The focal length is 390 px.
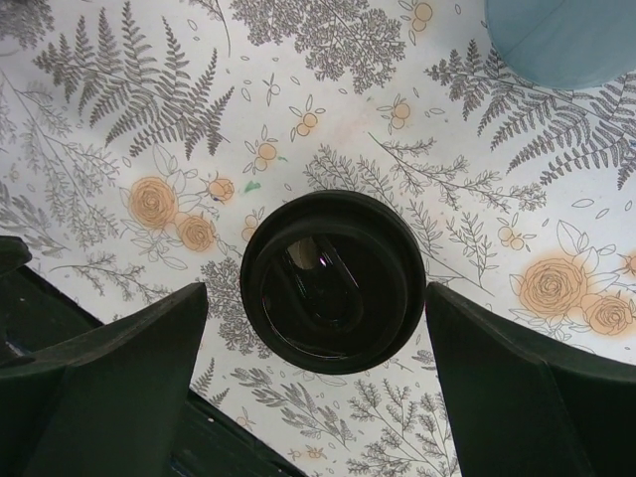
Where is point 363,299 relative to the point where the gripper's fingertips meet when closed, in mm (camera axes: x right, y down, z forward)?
(21, 6, 21)

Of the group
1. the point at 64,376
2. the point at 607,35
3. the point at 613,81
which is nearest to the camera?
the point at 64,376

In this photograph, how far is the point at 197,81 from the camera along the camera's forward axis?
272 mm

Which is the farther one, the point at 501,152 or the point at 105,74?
the point at 105,74

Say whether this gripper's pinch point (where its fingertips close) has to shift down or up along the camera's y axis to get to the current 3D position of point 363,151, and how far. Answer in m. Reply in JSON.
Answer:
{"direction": "up", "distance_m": 0.080}

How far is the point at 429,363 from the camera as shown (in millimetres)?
283

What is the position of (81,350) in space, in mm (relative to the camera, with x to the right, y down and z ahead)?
(-51, 23, 83)

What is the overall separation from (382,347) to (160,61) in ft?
0.806

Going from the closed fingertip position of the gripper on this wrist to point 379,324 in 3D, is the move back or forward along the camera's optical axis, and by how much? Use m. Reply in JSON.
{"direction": "forward", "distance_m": 0.022}

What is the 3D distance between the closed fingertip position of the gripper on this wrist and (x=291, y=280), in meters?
0.029

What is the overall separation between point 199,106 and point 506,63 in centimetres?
20.3

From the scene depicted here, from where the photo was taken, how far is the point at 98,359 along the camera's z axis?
0.078m

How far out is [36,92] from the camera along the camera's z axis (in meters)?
0.294

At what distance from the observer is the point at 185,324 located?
0.410 feet

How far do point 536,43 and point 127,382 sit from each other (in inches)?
9.06

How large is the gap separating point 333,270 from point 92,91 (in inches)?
9.58

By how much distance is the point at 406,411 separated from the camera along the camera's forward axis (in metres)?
0.293

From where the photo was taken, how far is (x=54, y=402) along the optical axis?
0.211 feet

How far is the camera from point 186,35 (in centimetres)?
26.8

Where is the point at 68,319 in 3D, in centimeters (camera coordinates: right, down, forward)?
(-21.5, 6.6, 33.2)

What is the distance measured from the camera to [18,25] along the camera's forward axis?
28.7 cm

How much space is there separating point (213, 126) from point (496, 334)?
24.1 centimetres

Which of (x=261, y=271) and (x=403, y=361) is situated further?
(x=403, y=361)

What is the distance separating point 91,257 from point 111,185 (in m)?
0.063

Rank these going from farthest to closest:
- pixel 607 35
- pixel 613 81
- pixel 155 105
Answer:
pixel 155 105 → pixel 613 81 → pixel 607 35

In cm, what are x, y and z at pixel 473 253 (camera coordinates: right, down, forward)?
(10.5, 0.7, 26.3)

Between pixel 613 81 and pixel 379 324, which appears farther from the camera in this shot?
pixel 613 81
